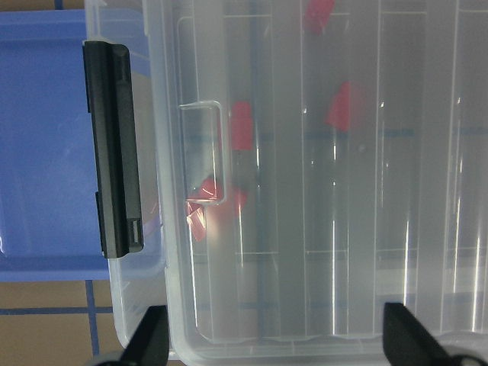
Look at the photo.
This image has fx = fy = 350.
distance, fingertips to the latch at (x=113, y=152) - 19.9 centimetres
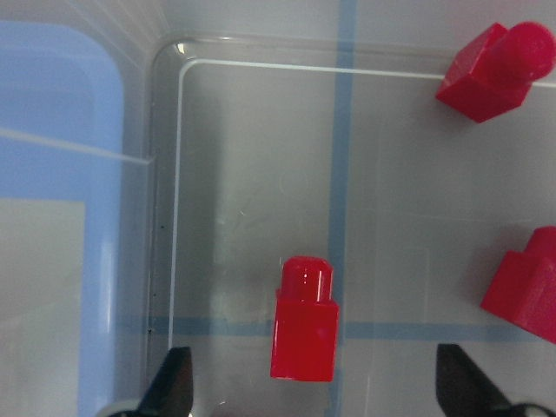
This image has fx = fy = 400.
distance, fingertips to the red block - 3.2 centimetres
